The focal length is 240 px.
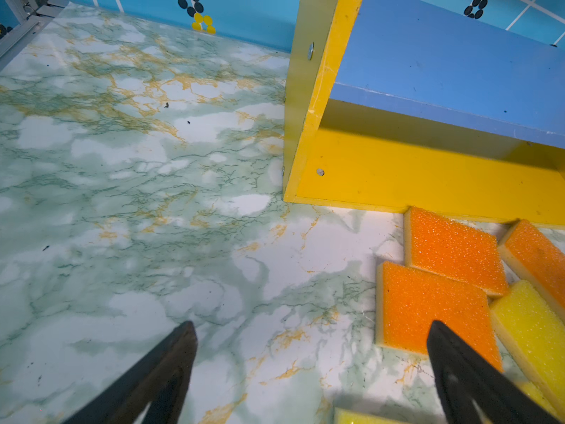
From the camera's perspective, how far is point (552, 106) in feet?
0.642

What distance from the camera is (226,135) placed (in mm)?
303

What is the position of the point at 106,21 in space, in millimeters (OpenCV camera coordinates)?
(-261, -267, 370)

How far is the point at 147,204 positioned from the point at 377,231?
0.810ft

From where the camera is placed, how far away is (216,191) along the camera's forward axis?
0.868 feet

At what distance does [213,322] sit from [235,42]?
0.408 metres

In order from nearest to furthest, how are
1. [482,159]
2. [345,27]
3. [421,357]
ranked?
[345,27], [421,357], [482,159]

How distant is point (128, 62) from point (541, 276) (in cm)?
58.9

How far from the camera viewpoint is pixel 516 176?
34.6 cm

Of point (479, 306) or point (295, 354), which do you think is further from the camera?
point (479, 306)

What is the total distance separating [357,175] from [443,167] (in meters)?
0.148

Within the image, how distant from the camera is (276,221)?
25.8cm

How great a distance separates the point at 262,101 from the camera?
34.3 cm

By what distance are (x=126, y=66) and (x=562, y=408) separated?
0.595 meters

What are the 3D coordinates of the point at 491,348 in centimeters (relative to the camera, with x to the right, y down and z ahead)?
(19.8, 12.2, 21.1)

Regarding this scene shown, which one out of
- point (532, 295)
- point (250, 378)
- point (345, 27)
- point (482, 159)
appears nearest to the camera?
point (345, 27)

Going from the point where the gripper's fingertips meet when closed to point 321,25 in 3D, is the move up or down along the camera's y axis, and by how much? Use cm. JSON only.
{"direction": "up", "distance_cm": 15.7}

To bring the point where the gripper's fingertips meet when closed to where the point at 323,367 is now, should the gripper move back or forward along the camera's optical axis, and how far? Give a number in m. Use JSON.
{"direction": "forward", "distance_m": 0.106}

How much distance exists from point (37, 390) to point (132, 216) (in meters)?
0.122

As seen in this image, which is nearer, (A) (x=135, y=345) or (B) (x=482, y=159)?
(A) (x=135, y=345)

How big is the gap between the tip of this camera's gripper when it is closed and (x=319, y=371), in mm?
132

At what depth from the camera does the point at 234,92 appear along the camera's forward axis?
0.342m

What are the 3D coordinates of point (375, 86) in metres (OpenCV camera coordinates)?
(0.064, -0.081, 0.153)

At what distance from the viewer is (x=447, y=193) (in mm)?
305

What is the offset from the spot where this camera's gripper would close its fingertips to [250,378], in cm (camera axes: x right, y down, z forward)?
(-3.4, 7.5, 9.7)

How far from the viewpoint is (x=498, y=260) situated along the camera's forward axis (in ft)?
0.840

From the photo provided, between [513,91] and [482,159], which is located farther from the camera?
[482,159]
